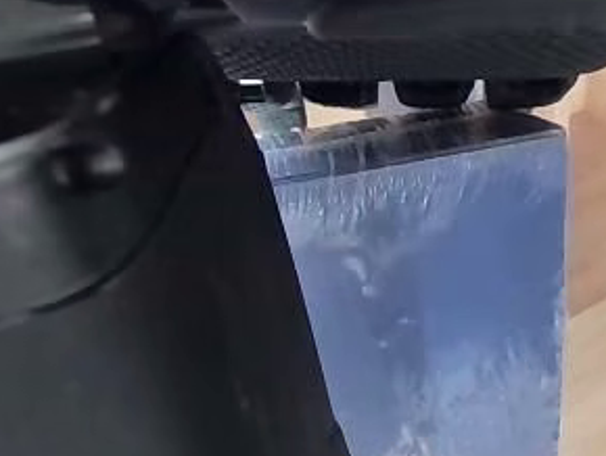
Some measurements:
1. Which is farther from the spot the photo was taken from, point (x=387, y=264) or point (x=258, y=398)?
point (x=387, y=264)
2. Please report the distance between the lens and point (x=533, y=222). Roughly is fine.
around 10 centimetres
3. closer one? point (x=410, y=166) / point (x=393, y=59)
point (x=393, y=59)
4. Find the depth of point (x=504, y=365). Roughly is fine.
around 12 centimetres
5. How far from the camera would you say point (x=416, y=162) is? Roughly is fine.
around 10 centimetres
